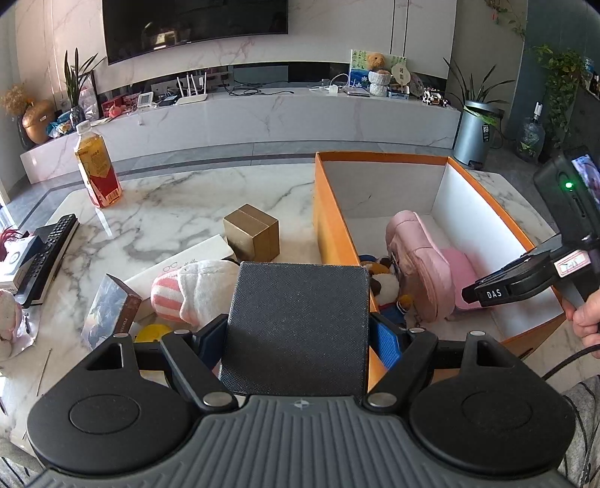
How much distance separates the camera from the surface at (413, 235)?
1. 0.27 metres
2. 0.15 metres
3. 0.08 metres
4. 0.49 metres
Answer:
1
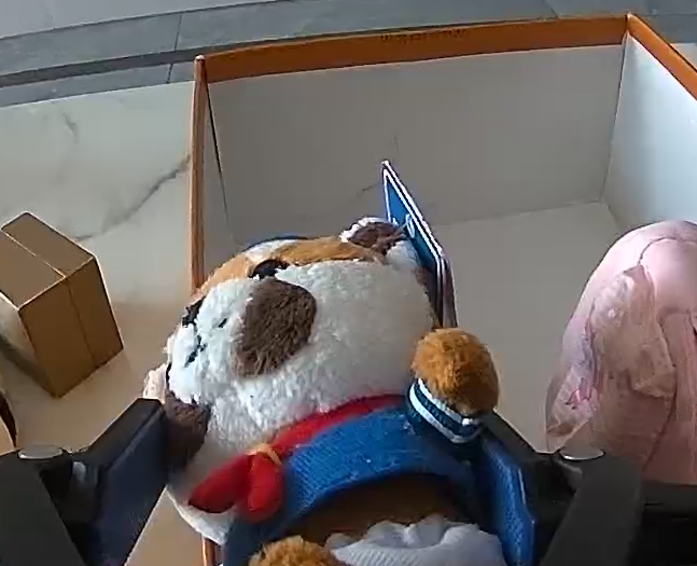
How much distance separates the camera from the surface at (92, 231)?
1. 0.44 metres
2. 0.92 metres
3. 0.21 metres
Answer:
1
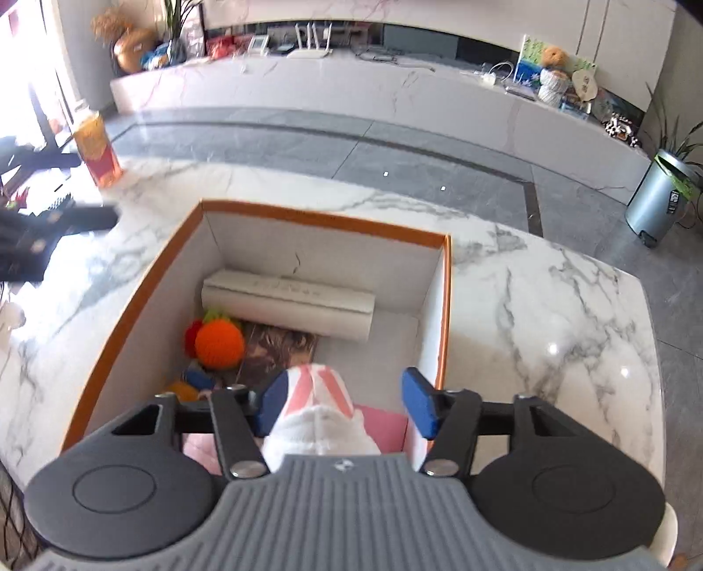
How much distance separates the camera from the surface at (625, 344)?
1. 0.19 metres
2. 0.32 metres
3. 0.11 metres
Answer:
2
